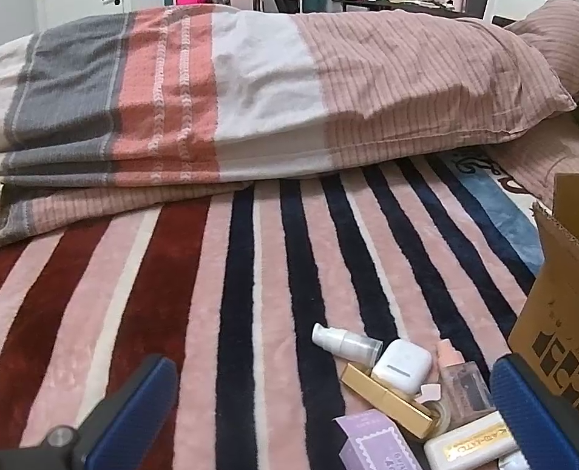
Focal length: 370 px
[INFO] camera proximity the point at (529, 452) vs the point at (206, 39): The point at (529, 452)
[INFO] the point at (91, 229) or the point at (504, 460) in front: The point at (504, 460)
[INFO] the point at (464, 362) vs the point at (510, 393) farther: The point at (464, 362)
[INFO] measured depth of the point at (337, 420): 24.8 centimeters
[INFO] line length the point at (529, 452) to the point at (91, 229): 54.9 centimeters
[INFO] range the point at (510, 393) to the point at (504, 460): 19.5 centimeters
